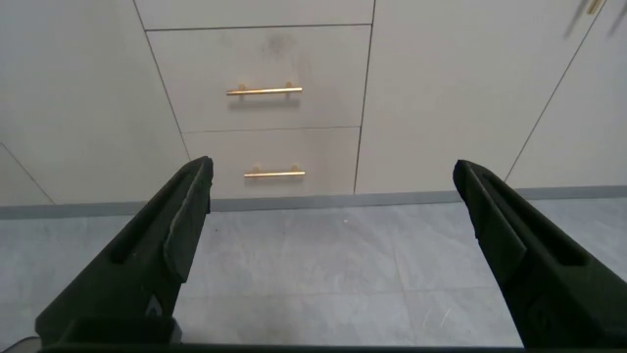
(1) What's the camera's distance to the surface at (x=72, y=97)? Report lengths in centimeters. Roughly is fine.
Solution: It's 68 centimeters away.
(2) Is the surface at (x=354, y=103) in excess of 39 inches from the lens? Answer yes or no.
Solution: no
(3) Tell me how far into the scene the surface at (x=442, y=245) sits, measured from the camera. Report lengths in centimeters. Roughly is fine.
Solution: Around 89 centimeters.
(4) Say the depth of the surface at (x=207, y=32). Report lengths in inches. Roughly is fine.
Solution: Maybe 23 inches.
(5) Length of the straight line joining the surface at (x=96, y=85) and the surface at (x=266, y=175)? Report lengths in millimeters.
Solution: ~420 millimeters
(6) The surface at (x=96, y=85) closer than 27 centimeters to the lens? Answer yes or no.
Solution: no
